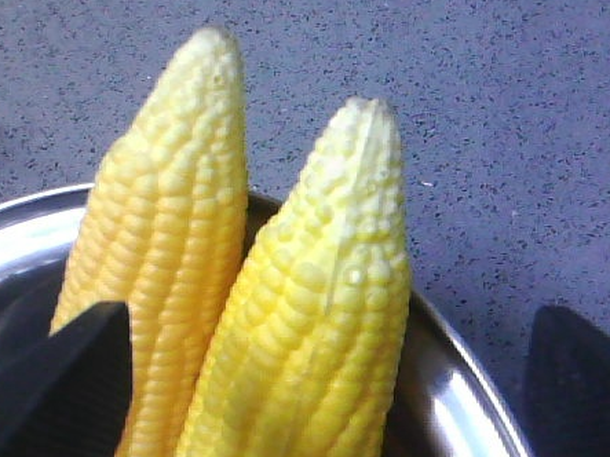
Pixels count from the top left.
- the corn cob at (159, 245) side relative to gripper (left/right): left
- the corn cob at (159, 245) forward offset from fingertips along the approach axis (m): 0.048
